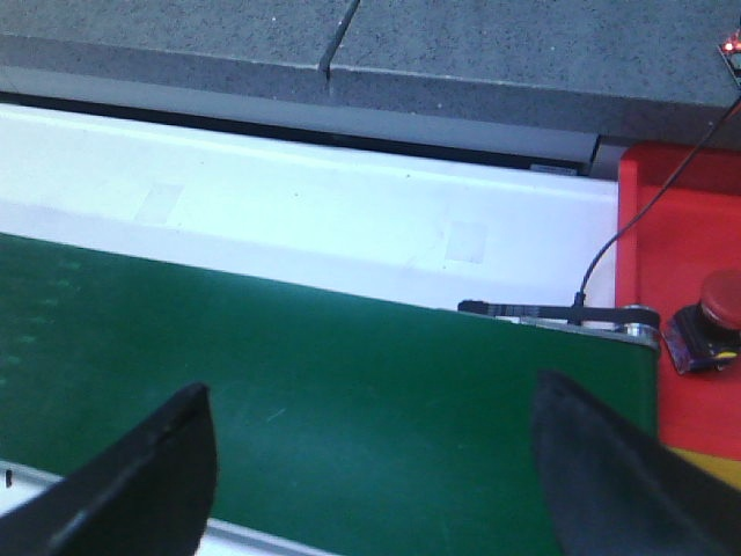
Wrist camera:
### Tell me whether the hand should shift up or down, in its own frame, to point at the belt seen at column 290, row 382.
down

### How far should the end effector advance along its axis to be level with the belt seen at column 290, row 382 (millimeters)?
approx. 186 mm

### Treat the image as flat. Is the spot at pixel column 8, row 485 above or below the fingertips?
below

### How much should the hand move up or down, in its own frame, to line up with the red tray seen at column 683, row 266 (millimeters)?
down 82 mm

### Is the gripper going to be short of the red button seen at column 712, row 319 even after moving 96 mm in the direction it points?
yep

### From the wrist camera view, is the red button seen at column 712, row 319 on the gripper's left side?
nope

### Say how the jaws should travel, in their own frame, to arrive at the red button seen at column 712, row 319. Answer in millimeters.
right 199 mm, down 78 mm, forward 209 mm

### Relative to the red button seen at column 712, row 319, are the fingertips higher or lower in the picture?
lower

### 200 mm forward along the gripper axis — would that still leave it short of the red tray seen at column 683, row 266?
yep

